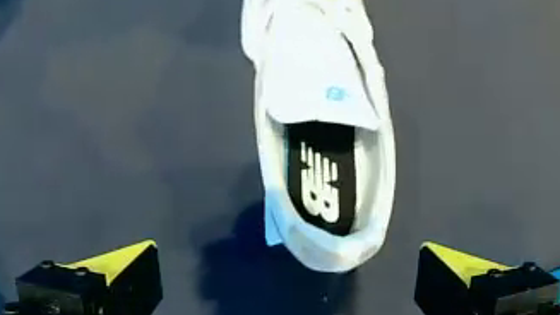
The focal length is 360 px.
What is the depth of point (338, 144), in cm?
27.8
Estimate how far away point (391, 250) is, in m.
0.295
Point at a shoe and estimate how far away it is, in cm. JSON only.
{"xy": [324, 132], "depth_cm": 27.9}
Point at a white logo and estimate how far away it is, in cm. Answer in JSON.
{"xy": [321, 172], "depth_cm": 27.3}
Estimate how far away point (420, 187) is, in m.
0.307
